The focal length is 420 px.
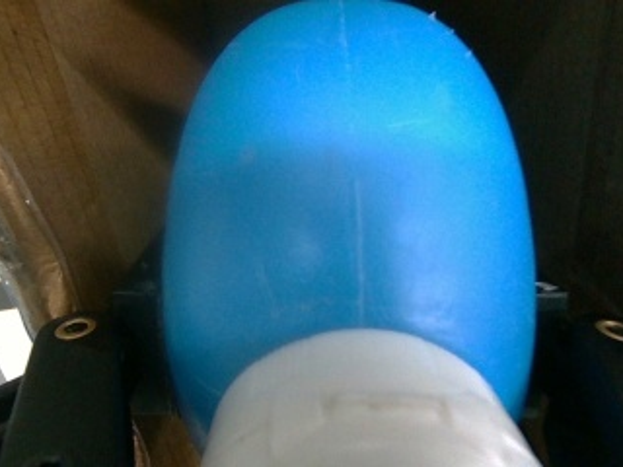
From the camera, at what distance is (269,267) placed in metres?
0.069

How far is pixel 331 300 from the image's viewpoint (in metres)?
0.068

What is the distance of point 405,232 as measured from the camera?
6.8 centimetres

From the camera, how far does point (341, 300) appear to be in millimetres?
68

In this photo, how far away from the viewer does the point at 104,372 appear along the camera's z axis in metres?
0.064

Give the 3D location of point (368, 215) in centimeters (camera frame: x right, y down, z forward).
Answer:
(0.9, -0.3, 6.8)

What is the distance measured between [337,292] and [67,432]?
0.043m

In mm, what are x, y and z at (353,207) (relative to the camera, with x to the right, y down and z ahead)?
(6, -4, 68)

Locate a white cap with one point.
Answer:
[361, 409]

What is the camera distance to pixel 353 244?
0.222 feet

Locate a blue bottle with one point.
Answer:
(349, 195)

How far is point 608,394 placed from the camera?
0.066 meters

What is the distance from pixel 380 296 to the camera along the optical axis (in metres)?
0.068
